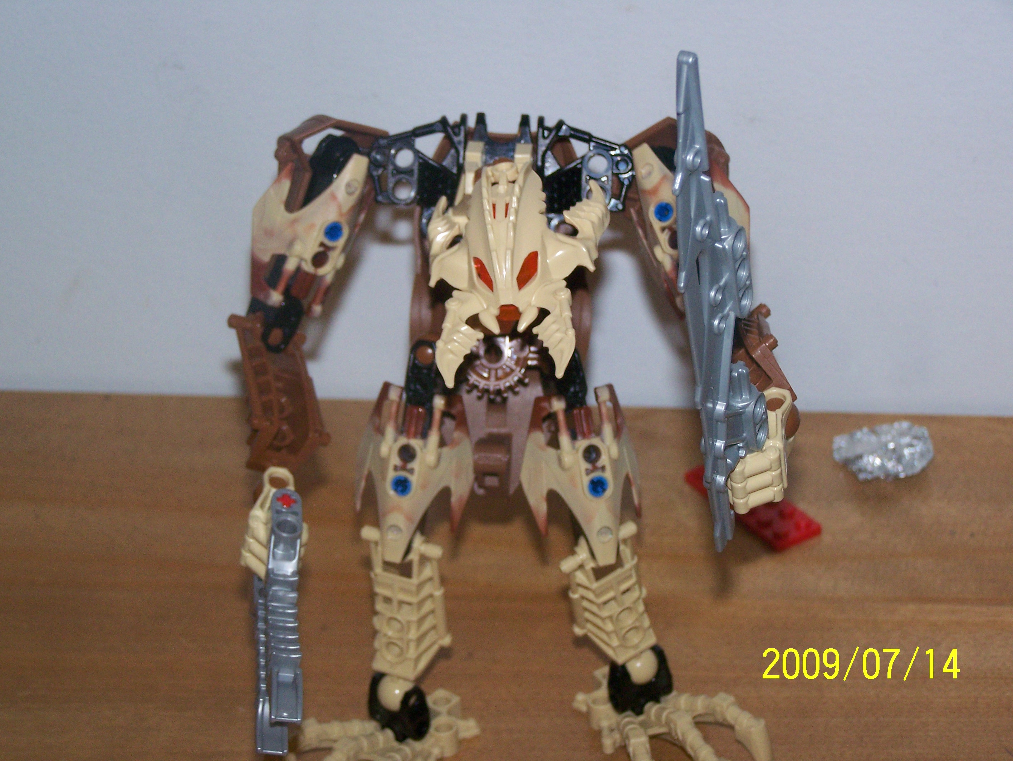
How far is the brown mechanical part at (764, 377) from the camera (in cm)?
68.2
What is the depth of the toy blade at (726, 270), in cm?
65.0
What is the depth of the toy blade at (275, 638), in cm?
68.6
